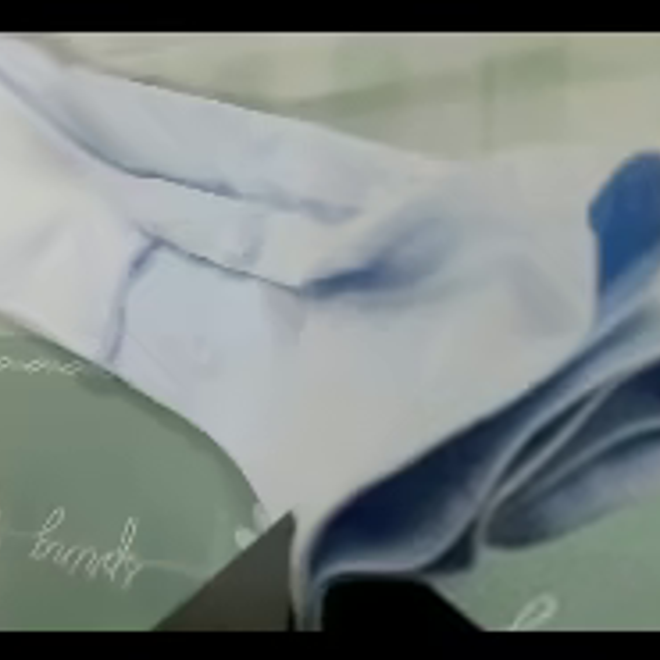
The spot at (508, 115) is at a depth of 15 inches.
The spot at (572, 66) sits 15 inches from the camera.
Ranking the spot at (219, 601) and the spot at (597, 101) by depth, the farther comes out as the spot at (597, 101).
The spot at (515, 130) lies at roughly 15 inches from the camera.
